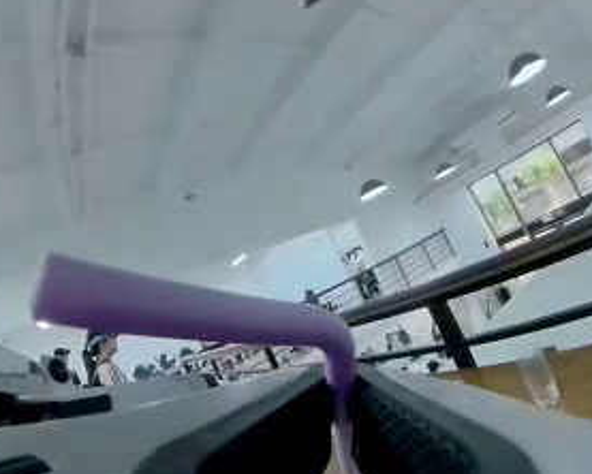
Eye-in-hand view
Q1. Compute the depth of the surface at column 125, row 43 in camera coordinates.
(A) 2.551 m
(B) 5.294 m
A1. A

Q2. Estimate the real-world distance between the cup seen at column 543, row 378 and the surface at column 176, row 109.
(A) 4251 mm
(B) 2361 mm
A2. A

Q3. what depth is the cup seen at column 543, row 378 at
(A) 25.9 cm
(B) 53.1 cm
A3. B

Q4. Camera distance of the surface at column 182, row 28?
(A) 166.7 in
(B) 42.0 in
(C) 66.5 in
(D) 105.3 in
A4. D

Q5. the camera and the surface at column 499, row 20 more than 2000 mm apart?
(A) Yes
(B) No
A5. A

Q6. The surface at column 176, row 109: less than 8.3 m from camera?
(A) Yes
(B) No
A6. A

